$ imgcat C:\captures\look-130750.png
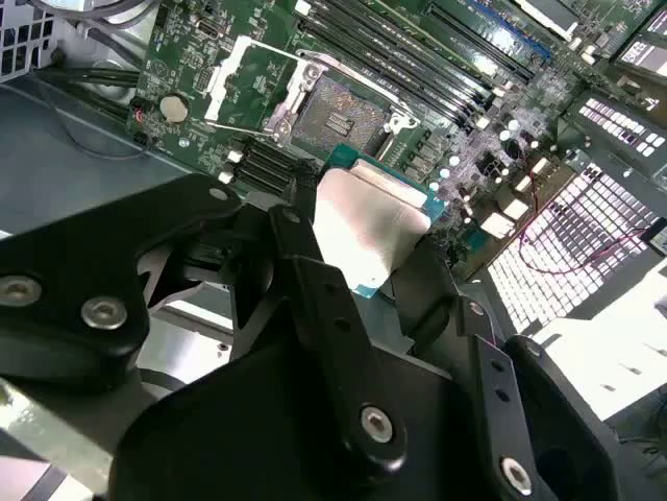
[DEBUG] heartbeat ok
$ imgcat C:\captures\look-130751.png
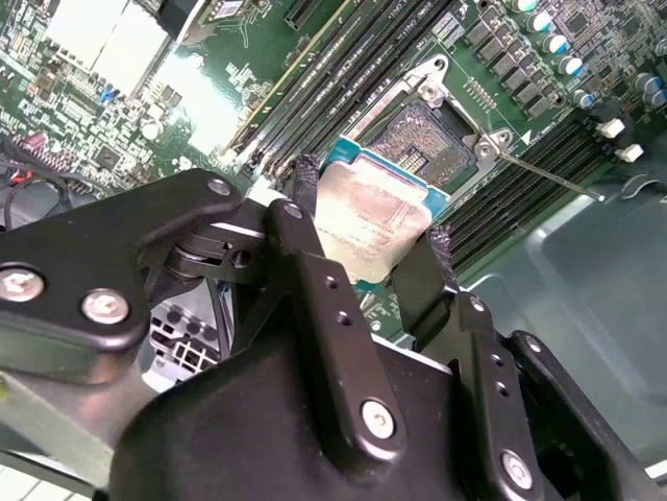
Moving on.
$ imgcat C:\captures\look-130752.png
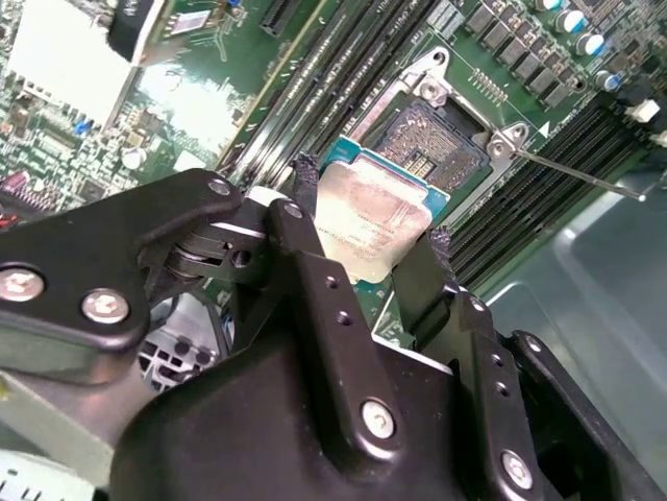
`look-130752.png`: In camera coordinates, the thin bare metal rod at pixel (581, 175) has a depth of 8 inches.
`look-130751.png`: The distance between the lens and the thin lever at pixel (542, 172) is 9 inches.
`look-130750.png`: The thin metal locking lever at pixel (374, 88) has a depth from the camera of 12 inches.
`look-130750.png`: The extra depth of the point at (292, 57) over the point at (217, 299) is 2 inches.
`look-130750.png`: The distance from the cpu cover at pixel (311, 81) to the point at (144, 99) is 5 inches.
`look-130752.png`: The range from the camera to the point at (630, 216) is 8 inches.
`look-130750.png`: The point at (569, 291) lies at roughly 10 inches from the camera.
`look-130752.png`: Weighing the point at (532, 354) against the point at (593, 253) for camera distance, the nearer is the point at (532, 354).
